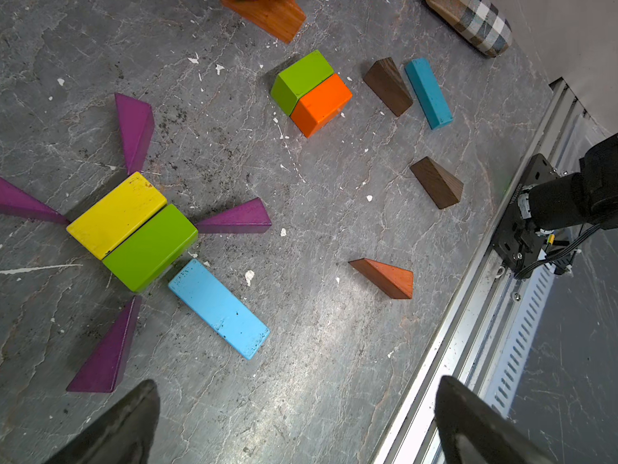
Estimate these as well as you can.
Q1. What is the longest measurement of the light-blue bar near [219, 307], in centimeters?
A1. 8.6 cm.

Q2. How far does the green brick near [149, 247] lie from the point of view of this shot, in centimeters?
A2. 20.1 cm.

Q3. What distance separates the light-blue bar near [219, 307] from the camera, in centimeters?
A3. 22.4 cm.

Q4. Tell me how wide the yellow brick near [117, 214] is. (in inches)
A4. 1.2 in.

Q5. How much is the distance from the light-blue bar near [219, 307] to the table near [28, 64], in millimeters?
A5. 236 mm.

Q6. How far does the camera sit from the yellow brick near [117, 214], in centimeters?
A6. 19.8 cm.

